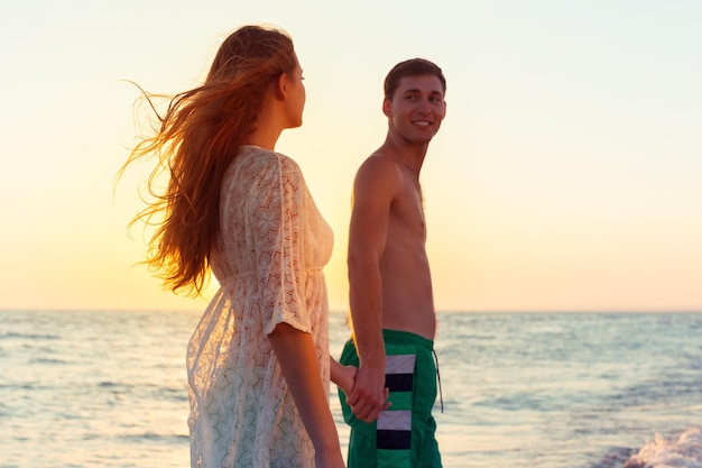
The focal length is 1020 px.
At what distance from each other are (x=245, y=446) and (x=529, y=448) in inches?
381

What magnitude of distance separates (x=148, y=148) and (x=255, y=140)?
26 centimetres

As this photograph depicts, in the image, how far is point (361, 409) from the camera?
337cm

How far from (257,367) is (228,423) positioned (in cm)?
16

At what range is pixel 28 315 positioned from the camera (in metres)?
51.4

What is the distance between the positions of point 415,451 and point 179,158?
1.59 metres

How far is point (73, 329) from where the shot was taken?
37125 mm

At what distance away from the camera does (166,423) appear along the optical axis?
13.6m

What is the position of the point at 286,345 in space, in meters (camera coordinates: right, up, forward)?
(-0.14, -0.25, 2.29)

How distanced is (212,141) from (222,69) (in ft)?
0.64

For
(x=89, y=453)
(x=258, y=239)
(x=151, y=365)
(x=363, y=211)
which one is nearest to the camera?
(x=258, y=239)

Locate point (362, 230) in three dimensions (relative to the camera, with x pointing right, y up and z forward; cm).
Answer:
(4, 1, 360)

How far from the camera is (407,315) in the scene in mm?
3705

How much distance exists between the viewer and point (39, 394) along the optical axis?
17.4m

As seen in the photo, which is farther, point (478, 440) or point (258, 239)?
point (478, 440)

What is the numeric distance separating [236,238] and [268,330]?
282 mm

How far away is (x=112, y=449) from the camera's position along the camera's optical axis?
11641 mm

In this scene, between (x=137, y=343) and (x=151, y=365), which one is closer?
(x=151, y=365)

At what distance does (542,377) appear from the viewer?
2202cm

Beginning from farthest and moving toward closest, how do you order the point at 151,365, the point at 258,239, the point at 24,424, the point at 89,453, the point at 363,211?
the point at 151,365 > the point at 24,424 > the point at 89,453 > the point at 363,211 > the point at 258,239

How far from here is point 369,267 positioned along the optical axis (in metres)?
3.51

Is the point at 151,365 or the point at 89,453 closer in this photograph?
the point at 89,453

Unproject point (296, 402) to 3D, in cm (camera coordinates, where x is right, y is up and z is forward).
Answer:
(-12, -38, 229)
